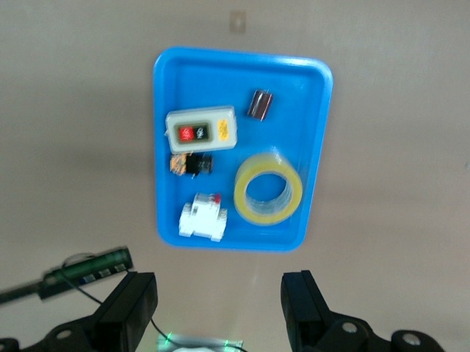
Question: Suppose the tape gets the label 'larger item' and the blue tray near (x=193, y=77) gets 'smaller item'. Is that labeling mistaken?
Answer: yes

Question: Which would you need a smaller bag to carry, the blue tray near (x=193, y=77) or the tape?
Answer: the tape

